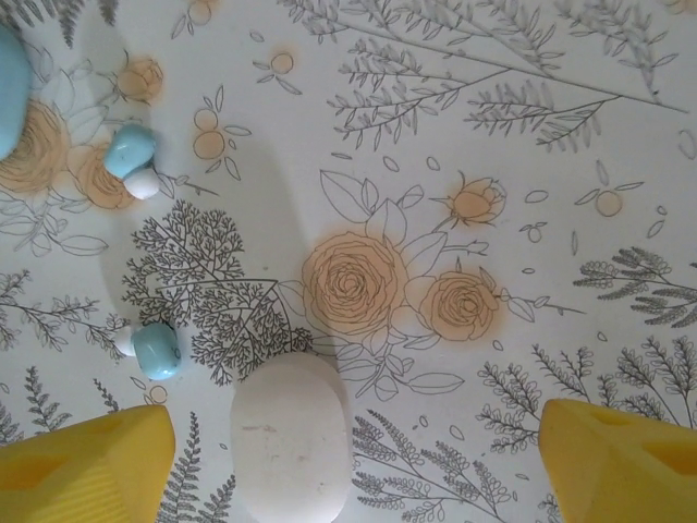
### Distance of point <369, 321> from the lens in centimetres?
16.3 cm.

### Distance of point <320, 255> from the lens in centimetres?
16.4 cm.

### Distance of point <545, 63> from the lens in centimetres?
15.4 cm.

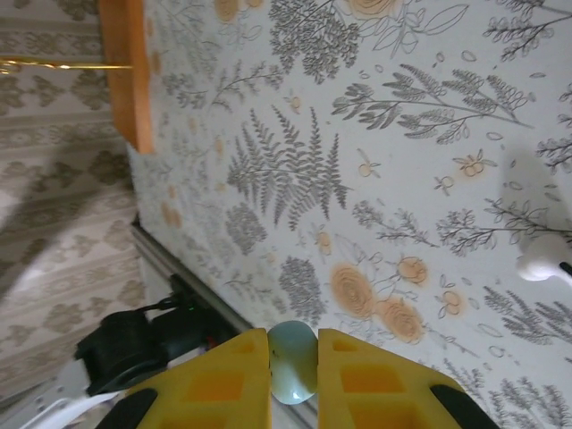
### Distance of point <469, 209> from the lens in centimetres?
17.0 cm.

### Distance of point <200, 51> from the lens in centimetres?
32.9 cm.

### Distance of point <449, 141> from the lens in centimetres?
17.0 cm.

